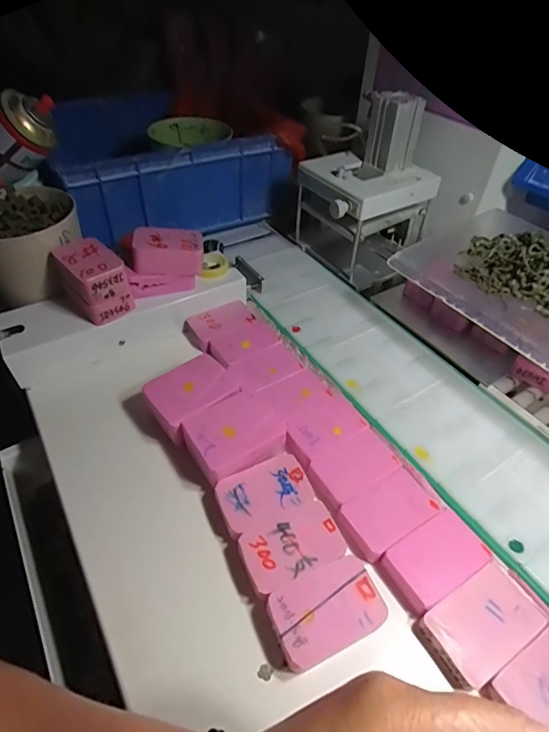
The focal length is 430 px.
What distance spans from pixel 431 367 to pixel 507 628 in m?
0.238

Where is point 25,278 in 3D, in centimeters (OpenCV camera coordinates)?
(-26.8, -9.4, 45.8)

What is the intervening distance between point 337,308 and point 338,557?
0.975ft

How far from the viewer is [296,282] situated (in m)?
0.541

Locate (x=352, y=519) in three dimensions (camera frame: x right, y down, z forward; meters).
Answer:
(0.059, 0.117, 0.322)

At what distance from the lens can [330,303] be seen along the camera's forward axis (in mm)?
518

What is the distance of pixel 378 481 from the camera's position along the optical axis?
1.128ft

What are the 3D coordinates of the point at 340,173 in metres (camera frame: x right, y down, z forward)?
(0.081, -0.233, 0.516)

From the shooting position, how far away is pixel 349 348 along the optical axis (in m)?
0.464

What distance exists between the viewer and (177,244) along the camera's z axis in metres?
0.440

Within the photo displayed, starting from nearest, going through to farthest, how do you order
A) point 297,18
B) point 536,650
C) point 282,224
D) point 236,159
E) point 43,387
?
point 536,650
point 43,387
point 236,159
point 282,224
point 297,18

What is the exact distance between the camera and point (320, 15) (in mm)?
1262

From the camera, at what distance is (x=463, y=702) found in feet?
0.472

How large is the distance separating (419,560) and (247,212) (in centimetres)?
53.4

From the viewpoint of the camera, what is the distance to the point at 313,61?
4.355 ft

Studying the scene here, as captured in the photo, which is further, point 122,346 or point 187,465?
point 122,346

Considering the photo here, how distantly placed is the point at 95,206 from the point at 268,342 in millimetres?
286

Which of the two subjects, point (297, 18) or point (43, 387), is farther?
point (297, 18)

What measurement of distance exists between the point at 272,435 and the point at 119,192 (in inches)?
15.02

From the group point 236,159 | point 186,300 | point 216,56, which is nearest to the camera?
point 186,300

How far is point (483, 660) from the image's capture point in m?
0.262

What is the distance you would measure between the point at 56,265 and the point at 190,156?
0.236m

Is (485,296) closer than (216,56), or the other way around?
(485,296)
